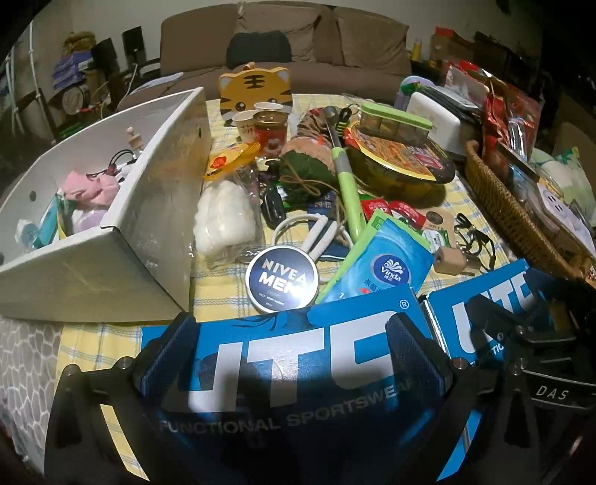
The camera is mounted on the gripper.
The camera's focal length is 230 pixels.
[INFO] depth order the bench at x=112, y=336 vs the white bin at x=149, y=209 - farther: the bench
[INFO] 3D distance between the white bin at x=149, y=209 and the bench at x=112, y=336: 5.0 in
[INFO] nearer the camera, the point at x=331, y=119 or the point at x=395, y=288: the point at x=395, y=288
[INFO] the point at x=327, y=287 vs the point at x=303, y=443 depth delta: 4.2 in
